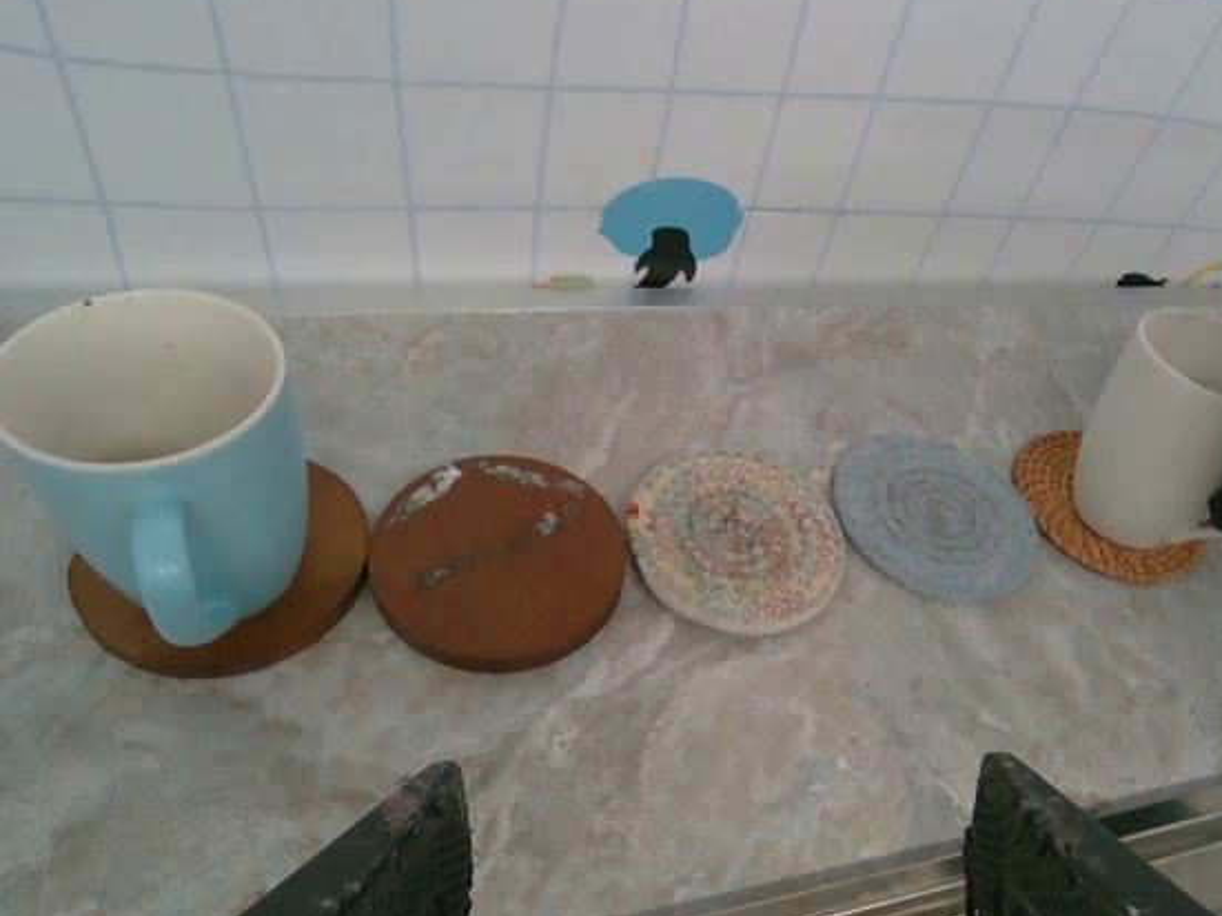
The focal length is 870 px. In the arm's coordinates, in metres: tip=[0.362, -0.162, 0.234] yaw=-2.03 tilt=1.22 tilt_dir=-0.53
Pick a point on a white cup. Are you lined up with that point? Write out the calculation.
White cup: pixel (1187, 431)
Spot straight below the gripper: below the image
Error right in the image: about 0.239 m
Error up in the image: about 0.240 m
Image right, in the arm's axes = (cos(yaw), sin(yaw)) = (cos(-2.03), sin(-2.03)) = (-0.443, -0.896)
Image up, in the arm's axes = (-sin(yaw), cos(yaw)) = (0.896, -0.443)
Move = error right * image right + error up * image up = 0.239 * (-0.443, -0.896) + 0.240 * (0.896, -0.443) = (0.109, -0.320) m
New position = tip + move = (0.362, -0.162) + (0.109, -0.320) = (0.471, -0.482) m
Length of the move = sqrt(0.109^2 + (-0.320)^2) = 0.338 m
Lined up (within 0.02 m)? 0.338 >= 0.02, so no
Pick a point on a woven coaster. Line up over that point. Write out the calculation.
Woven coaster: pixel (1081, 517)
Spot straight below the gripper: below the image
Error right in the image: about 0.244 m
Error up in the image: about 0.265 m
Image right, in the arm's axes = (cos(yaw), sin(yaw)) = (cos(-2.03), sin(-2.03)) = (-0.443, -0.896)
Image up, in the arm's axes = (-sin(yaw), cos(yaw)) = (0.896, -0.443)
Move = error right * image right + error up * image up = 0.244 * (-0.443, -0.896) + 0.265 * (0.896, -0.443) = (0.129, -0.336) m
New position = tip + move = (0.362, -0.162) + (0.129, -0.336) = (0.491, -0.498) m
Length of the move = sqrt(0.129^2 + (-0.336)^2) = 0.360 m
Lined up already (within 0.02 m)? 0.360 >= 0.02, so no
